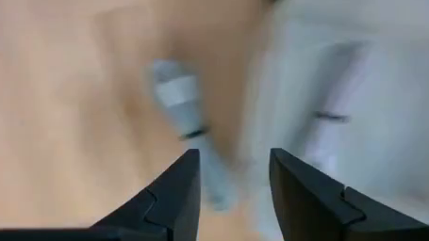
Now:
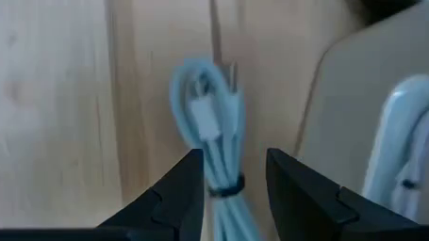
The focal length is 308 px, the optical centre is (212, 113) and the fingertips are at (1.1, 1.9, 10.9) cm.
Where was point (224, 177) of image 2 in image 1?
[187, 128]
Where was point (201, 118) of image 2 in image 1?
[168, 94]
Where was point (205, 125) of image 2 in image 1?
[172, 98]
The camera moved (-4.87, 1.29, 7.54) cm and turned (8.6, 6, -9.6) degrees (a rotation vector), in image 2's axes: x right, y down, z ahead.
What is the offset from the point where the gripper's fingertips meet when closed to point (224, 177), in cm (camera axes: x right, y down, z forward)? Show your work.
In image 1: (187, 128)
Lens distortion: small
With the camera's turn undone = (187, 128) rotated by (-8.6, -6, 9.6) degrees = (147, 168)
Parallax in x = 147 - 224 = -77 px
Pixels from centre = 147 - 212 = -65 px
Depth = (focal length × move right - pixels from centre × move ahead) / parallax = (308 × (-4.87) - (-65) × 7.54) / (-77) = (-1499.96 - (-490.1)) / (-77) = -1009.86 / (-77) = 13.1 cm
Right of the camera = (x - centre x) × depth / focal length = (224 - 212) × 13.1 / 308 = 0.5 cm
Down from the camera = (y - centre y) × depth / focal length = (177 - 113) × 13.1 / 308 = 2.7 cm
From the fingertips = (right, down, depth) - fingertips = (0.5, 2.7, 13.1) - (1.1, 1.9, 10.9) = (-0.6, 0.8, 2.2) cm
Between the fingers? no
